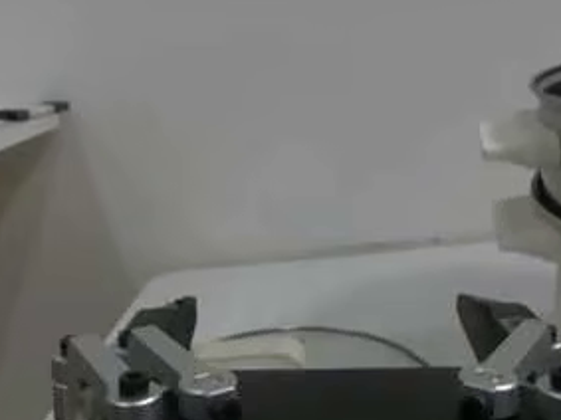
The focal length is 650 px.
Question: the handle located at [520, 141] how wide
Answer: Around 4.5 cm.

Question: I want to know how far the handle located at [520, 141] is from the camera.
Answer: Around 39.0 cm.

